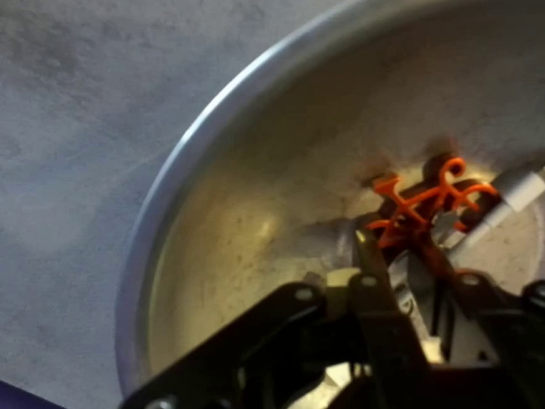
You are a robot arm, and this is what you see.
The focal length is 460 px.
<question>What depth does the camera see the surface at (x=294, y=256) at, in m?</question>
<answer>around 0.174 m</answer>
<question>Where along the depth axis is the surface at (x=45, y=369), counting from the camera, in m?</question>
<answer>around 0.223 m</answer>
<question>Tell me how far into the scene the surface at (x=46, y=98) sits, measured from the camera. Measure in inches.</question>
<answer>around 7.4 in</answer>
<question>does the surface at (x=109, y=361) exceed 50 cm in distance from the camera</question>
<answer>no</answer>
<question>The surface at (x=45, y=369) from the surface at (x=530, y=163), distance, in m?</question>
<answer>around 0.227 m</answer>
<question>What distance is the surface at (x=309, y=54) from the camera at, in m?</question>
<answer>around 0.093 m</answer>
